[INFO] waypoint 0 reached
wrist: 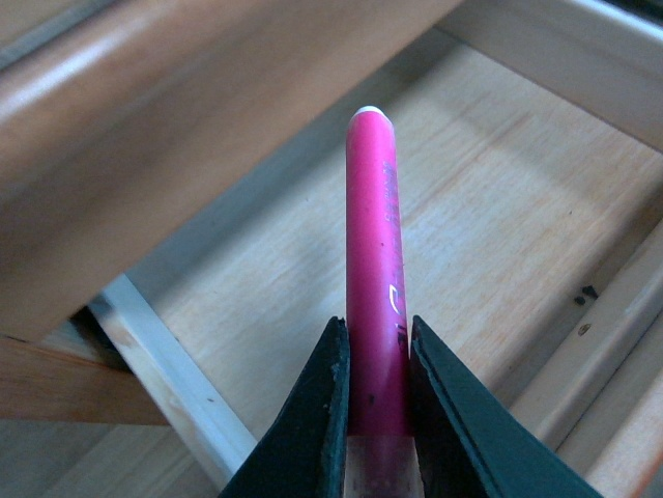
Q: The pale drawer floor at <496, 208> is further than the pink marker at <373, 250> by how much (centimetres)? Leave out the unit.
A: 18.1
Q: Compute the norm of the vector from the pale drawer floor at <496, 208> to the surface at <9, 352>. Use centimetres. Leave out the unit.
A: 28.0
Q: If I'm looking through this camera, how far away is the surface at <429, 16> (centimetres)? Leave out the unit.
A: 20.2
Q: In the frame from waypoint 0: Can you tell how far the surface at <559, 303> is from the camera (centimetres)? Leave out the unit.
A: 25.5
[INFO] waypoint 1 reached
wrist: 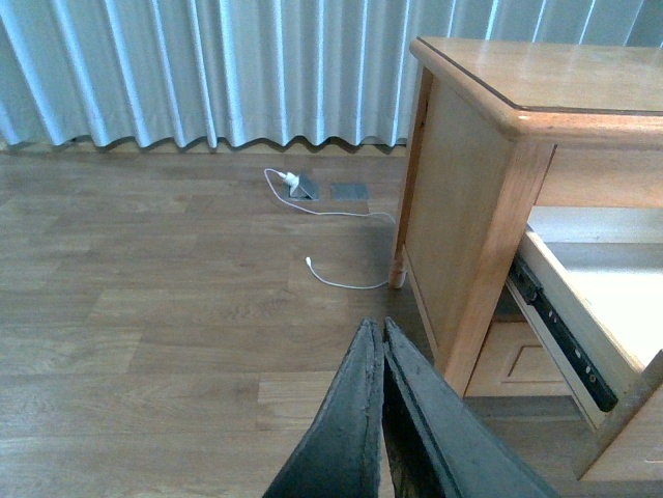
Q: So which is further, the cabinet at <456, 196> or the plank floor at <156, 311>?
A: plank floor
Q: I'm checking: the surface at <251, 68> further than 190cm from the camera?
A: no
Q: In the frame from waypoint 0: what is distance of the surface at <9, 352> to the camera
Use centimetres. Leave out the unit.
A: 15.2
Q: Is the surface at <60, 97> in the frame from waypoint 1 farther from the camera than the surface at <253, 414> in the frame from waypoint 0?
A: yes
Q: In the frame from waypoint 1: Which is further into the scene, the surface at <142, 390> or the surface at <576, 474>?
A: surface at <142, 390>
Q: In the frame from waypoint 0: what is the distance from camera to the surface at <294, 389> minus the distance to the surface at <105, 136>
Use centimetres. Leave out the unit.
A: -3.2
